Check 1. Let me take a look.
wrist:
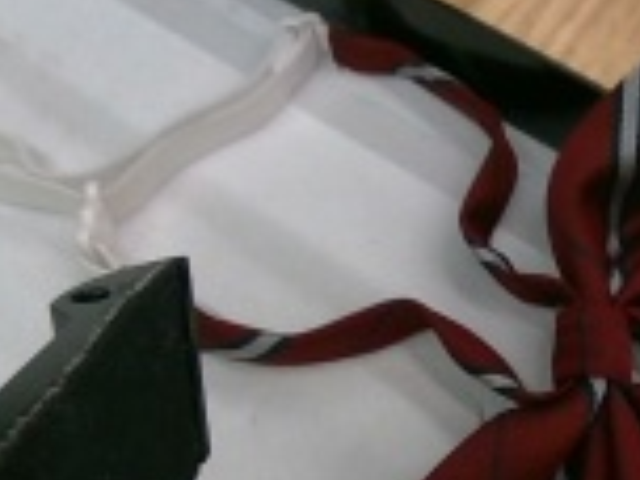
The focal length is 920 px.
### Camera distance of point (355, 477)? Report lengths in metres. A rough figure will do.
0.18 metres

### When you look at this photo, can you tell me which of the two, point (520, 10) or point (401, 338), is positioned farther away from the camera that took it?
point (520, 10)

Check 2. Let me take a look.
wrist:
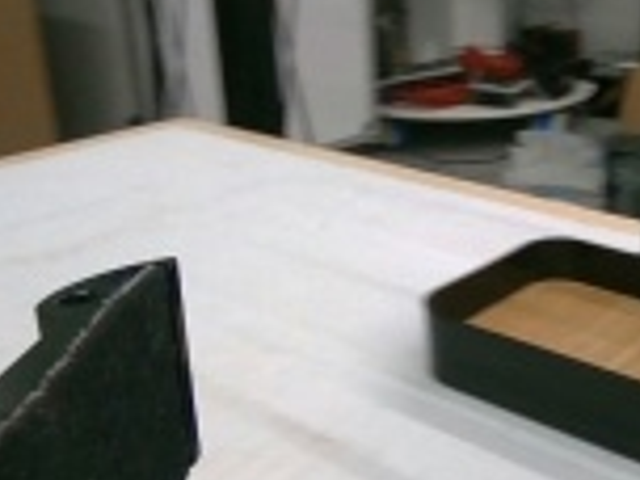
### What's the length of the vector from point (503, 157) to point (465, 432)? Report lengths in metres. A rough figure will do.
2.58 metres

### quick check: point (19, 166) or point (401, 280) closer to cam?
point (401, 280)

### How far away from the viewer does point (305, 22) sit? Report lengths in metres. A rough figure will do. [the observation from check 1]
0.23 metres

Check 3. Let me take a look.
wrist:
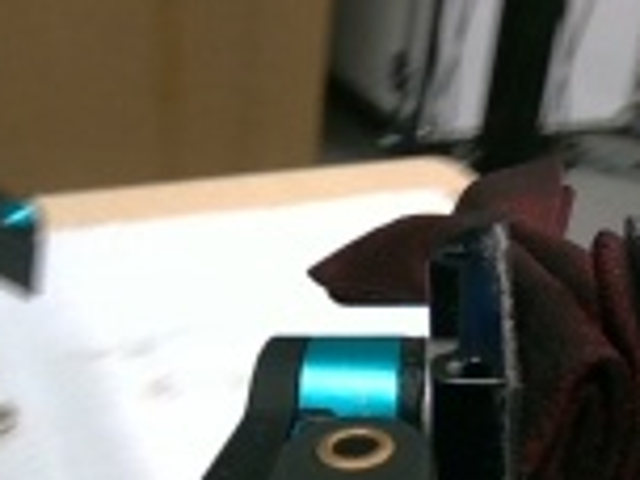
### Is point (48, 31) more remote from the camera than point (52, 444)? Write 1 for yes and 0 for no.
1

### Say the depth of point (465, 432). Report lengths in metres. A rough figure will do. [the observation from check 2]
0.32 metres

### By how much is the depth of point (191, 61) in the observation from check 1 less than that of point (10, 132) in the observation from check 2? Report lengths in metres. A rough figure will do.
1.84 metres

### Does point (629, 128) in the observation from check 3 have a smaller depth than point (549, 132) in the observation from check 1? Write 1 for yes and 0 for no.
0

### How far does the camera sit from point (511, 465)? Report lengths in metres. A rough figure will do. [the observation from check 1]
0.16 metres

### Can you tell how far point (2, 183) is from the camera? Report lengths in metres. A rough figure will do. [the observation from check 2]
0.66 metres

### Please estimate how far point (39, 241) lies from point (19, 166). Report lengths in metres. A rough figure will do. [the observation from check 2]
0.17 metres

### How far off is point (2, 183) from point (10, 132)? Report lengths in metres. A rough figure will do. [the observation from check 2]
1.50 metres

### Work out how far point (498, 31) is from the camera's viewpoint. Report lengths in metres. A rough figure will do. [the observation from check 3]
1.42 metres

